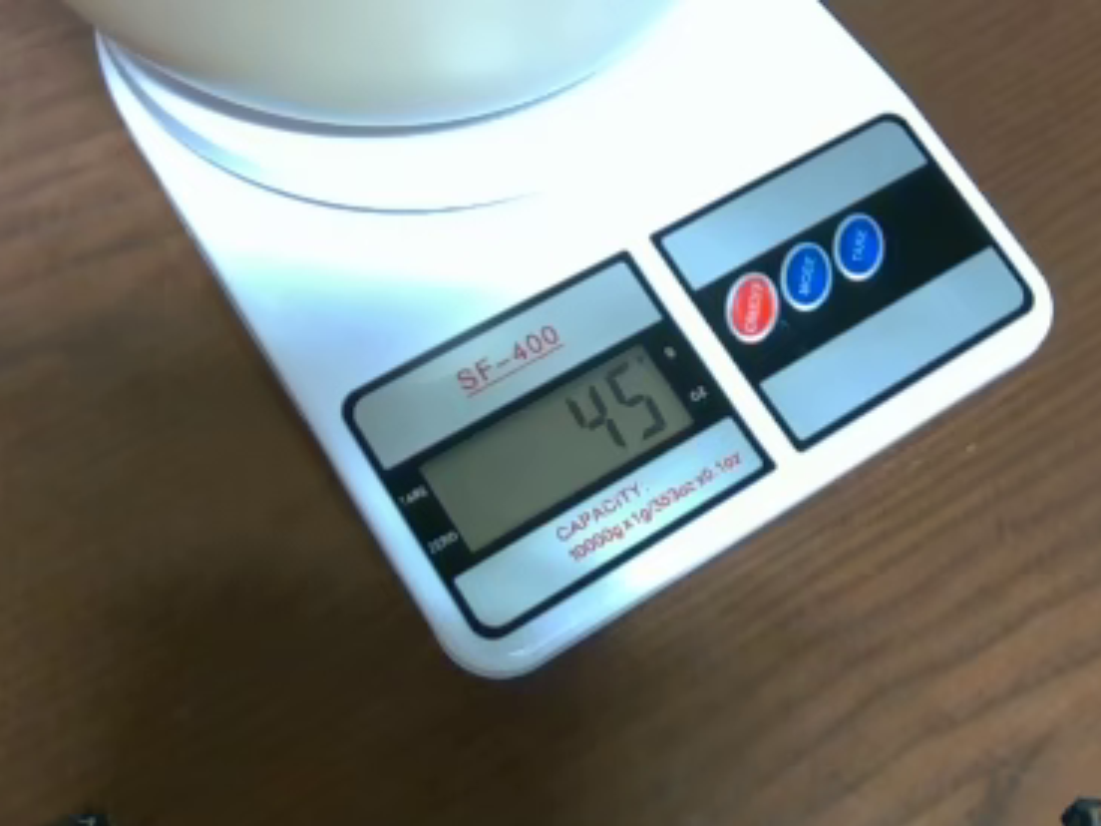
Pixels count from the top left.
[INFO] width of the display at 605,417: 0.02 metres
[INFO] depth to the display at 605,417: 0.19 metres
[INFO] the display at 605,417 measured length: 0.05 metres
